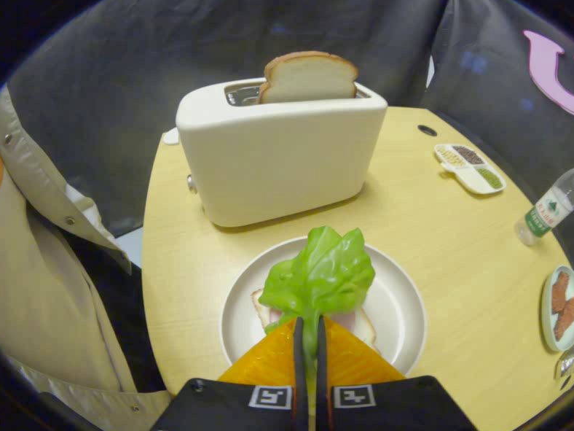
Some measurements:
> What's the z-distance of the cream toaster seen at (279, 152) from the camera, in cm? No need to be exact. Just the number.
21
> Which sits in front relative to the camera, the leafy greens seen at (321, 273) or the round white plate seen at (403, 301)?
leafy greens
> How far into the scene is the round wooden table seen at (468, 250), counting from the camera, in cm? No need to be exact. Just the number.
27
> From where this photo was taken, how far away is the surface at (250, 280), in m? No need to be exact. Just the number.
0.23
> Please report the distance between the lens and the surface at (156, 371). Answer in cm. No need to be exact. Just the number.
18
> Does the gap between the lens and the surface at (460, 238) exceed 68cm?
No.
